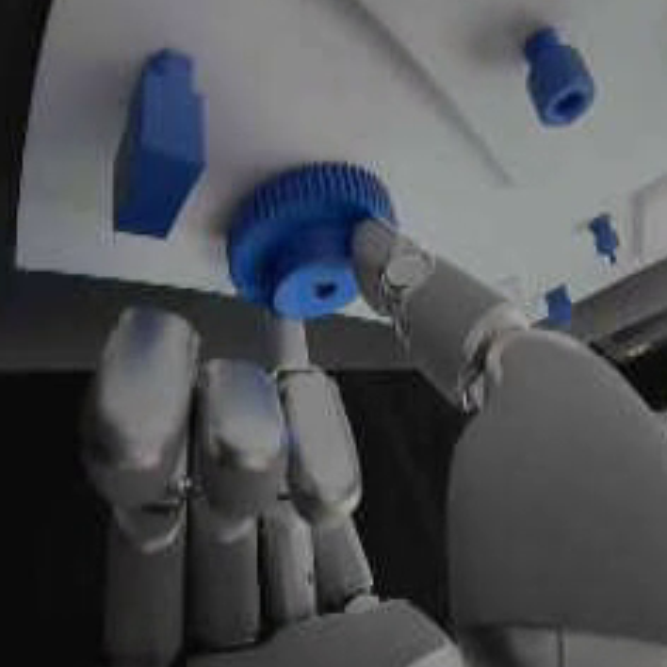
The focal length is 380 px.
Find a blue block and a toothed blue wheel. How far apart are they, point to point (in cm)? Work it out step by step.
Blue block: pixel (162, 154), depth ≈ 5.7 cm
Toothed blue wheel: pixel (289, 244), depth ≈ 11.8 cm
Gap in the image plane ≈ 1.0 cm
Depth gap = 11.8 - 5.7 = 6.1 cm
Total distance = √(gap in the image plane² + depth gap²) = √(1.0² + 6.1²) = 6.2 cm
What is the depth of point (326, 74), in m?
0.082
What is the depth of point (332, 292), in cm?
13.1
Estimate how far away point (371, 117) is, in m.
0.098
